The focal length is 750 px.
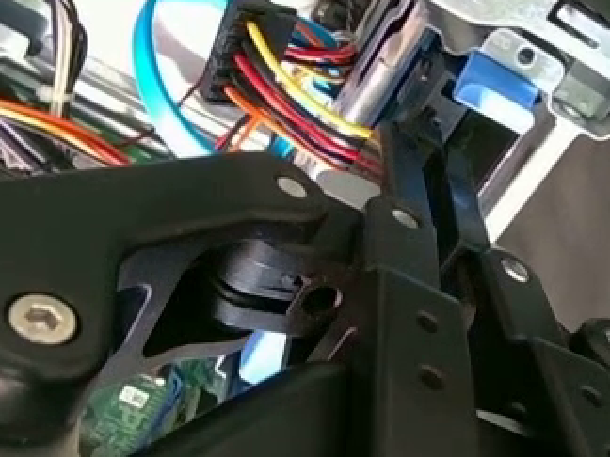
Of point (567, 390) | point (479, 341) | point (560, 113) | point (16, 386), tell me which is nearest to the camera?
point (16, 386)

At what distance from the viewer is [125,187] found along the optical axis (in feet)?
0.310

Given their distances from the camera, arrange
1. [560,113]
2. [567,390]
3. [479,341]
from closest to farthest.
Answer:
[567,390], [479,341], [560,113]

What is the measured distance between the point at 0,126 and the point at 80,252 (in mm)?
181

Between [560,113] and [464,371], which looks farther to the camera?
[560,113]

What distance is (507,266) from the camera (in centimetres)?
12.3

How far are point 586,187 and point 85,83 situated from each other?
208 millimetres

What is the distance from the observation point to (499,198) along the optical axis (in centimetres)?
16.5

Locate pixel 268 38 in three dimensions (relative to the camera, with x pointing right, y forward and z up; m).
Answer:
(-0.008, 0.161, 0.041)

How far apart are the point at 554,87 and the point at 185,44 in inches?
7.84

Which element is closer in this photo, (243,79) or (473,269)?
(473,269)

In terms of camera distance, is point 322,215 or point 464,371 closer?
point 464,371

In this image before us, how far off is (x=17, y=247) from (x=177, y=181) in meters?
0.026

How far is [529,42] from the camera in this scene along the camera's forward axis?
0.461 ft

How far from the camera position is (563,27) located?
129 millimetres

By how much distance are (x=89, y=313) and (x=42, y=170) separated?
0.646 ft

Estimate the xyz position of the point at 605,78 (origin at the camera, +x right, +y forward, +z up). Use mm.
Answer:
(60, 144, 30)

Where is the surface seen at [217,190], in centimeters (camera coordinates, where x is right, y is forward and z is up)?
(-1.2, 10.2, 0.5)

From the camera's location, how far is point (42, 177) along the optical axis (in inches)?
3.53

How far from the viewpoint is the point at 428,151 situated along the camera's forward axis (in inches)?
5.97

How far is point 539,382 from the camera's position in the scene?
0.308ft

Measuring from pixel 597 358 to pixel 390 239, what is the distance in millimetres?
36

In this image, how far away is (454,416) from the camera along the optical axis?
79mm
